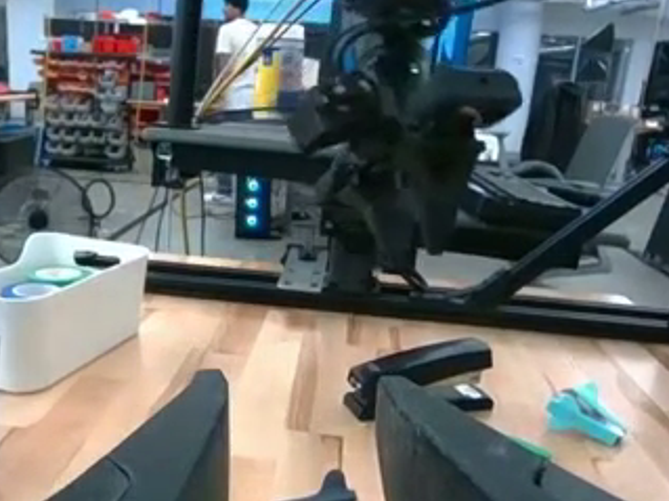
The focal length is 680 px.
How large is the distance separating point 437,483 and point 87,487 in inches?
1.60

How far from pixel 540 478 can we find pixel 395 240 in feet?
1.55

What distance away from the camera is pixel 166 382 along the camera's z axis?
1.863 feet

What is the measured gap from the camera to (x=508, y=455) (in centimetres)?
7.8

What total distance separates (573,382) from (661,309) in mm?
250

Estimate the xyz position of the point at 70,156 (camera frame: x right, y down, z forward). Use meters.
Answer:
(-1.702, -0.610, 4.219)

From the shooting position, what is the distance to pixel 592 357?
0.74 metres

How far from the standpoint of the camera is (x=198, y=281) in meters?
0.81

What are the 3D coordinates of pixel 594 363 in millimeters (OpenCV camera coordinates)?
(260, 116, 722)

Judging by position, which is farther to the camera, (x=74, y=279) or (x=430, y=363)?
(x=74, y=279)

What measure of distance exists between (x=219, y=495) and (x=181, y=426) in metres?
0.01

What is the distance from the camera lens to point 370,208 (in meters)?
0.54

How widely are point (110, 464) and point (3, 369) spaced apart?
0.52 m

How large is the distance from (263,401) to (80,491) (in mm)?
499

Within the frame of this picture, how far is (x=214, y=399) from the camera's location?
0.09 meters

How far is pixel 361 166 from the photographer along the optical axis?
53.3cm

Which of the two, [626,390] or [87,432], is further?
[626,390]

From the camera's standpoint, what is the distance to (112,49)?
13.501 feet

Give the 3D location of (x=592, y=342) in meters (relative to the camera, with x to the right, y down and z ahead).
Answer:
(0.282, 0.104, 0.791)

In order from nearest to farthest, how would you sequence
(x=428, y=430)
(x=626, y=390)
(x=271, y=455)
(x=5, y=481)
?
(x=428, y=430), (x=5, y=481), (x=271, y=455), (x=626, y=390)

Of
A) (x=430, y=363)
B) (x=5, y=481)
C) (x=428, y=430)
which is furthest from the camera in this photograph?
(x=430, y=363)

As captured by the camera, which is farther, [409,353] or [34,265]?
[34,265]

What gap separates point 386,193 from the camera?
537 millimetres
